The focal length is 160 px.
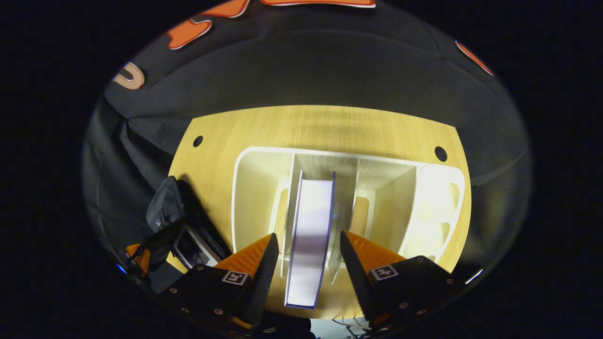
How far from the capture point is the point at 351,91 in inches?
11.08

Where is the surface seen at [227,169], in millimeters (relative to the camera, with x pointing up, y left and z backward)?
(15, 215, -397)

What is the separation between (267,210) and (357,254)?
0.243m

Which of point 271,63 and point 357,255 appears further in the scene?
point 271,63

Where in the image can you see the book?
(308,240)

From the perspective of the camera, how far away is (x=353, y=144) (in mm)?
339

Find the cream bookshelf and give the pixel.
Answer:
[426, 202]

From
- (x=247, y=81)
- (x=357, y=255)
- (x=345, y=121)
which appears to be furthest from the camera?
(x=345, y=121)

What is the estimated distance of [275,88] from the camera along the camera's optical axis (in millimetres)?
315

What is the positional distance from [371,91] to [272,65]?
220mm

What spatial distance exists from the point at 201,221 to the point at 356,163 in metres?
0.423

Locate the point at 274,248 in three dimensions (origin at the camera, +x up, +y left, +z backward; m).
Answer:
(-0.083, 0.028, -0.129)

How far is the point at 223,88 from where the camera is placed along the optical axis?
30.0cm

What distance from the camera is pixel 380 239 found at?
0.740 ft

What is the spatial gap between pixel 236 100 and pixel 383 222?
1.678ft

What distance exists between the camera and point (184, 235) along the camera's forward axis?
315mm

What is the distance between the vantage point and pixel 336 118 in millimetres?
368

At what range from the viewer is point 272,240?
5.19 inches

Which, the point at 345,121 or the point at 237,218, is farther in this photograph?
the point at 345,121
